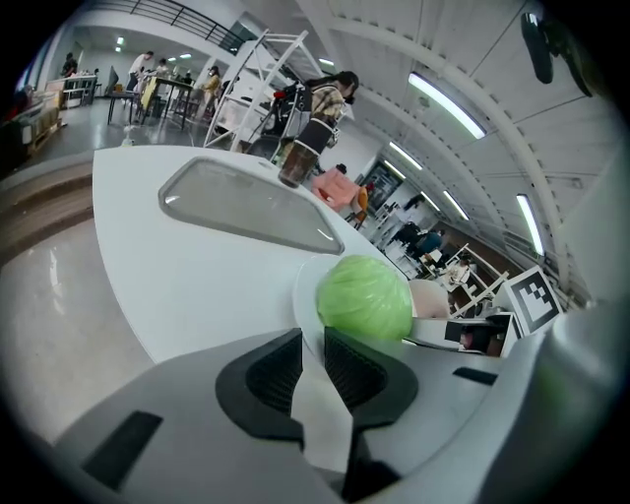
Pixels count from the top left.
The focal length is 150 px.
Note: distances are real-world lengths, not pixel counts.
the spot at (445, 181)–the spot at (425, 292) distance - 4.4m.
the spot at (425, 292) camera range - 1.1m.
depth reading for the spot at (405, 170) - 4.4m.
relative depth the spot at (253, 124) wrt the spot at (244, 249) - 1.2m.
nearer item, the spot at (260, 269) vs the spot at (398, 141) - The spot at (260, 269).
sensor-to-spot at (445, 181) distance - 3.3m.
